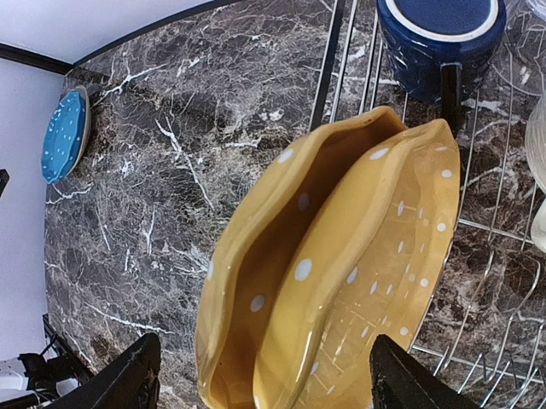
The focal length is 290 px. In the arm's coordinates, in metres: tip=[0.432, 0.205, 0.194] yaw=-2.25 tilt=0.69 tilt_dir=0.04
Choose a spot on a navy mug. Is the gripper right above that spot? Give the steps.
Navy mug: pixel (442, 43)
Spot straight below the gripper: (265, 353)
Error right in the picture ≈ 0.074 m
Error up in the picture ≈ 0.141 m
Picture right, in the arm's axes = (cos(yaw), sin(yaw)) = (cos(-2.25), sin(-2.25)) = (-0.628, -0.778)
Picture up, in the arm's axes = (-sin(yaw), cos(yaw)) = (0.778, -0.628)
Move = error right × picture right + error up × picture up = 0.074 × (-0.628, -0.778) + 0.141 × (0.778, -0.628) = (0.063, -0.146) m
New position = tip + move = (0.432, 0.205) + (0.063, -0.146) = (0.495, 0.059) m
Distance to move = √(0.063² + (-0.146)²) = 0.159 m
Lined up (within 0.02 m)? 0.159 ≥ 0.02, so no
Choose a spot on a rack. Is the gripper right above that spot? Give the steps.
Rack: pixel (479, 374)
Spot straight below the gripper: (265, 353)
Error right in the picture ≈ 0.124 m
Error up in the picture ≈ -0.100 m
Picture right, in the arm's axes = (cos(yaw), sin(yaw)) = (cos(-2.25), sin(-2.25)) = (-0.628, -0.778)
Picture up, in the arm's axes = (-sin(yaw), cos(yaw)) = (0.778, -0.628)
Move = error right × picture right + error up × picture up = 0.124 × (-0.628, -0.778) + (-0.100) × (0.778, -0.628) = (-0.156, -0.034) m
New position = tip + move = (0.432, 0.205) + (-0.156, -0.034) = (0.276, 0.171) m
Distance to move = √((-0.156)² + (-0.034)²) = 0.160 m
Lined up (within 0.02 m)? 0.160 ≥ 0.02, so no
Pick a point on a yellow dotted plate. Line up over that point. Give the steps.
Yellow dotted plate: pixel (264, 233)
Spot straight below the gripper: (265, 353)
Error right in the picture ≈ 0.006 m
Error up in the picture ≈ 0.043 m
Picture right, in the arm's axes = (cos(yaw), sin(yaw)) = (cos(-2.25), sin(-2.25)) = (-0.628, -0.778)
Picture up, in the arm's axes = (-sin(yaw), cos(yaw)) = (0.778, -0.628)
Move = error right × picture right + error up × picture up = 0.006 × (-0.628, -0.778) + 0.043 × (0.778, -0.628) = (0.030, -0.032) m
New position = tip + move = (0.432, 0.205) + (0.030, -0.032) = (0.462, 0.173) m
Distance to move = √(0.030² + (-0.032)²) = 0.044 m
Lined up before moving (within 0.02 m)? 0.044 ≥ 0.02, so no
